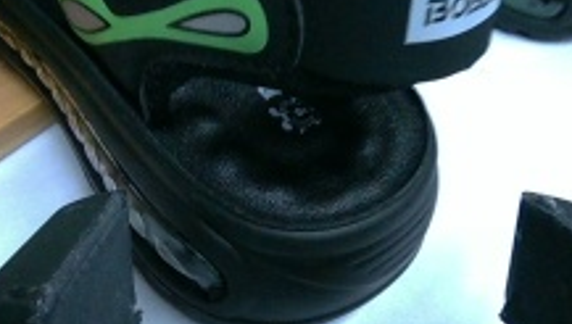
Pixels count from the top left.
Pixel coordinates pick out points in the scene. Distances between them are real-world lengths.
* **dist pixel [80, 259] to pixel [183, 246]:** 4.3cm
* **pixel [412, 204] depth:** 11.9cm
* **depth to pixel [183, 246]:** 11.4cm
